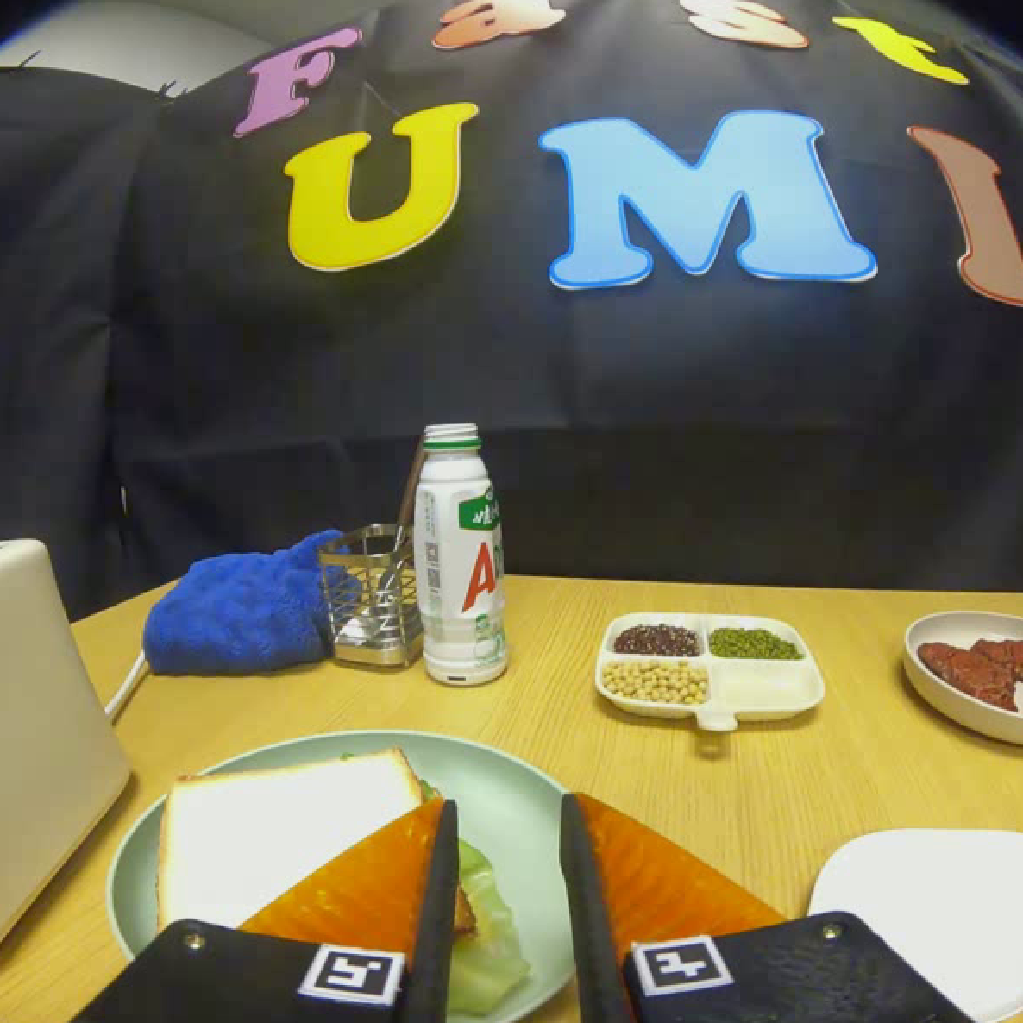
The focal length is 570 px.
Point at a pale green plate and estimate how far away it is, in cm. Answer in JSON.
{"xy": [502, 797], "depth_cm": 24.2}
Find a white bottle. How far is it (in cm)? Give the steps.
Pixel: (458, 504)
Edges: (414, 557), (502, 552)
Size in pixels = √((502 - 414)² + (557 - 552)²) = 88 px
Real size ≈ 6.1 cm
Distance = focal length × real size / size in pixels = 570 × 6.1 / 88 = 39.5 cm
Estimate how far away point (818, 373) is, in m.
0.478
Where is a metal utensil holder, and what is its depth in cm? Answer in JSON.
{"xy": [373, 616], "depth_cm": 43.4}
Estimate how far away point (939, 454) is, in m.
0.463
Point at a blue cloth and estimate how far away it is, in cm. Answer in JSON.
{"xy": [235, 625], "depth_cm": 41.6}
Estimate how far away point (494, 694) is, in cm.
39.2
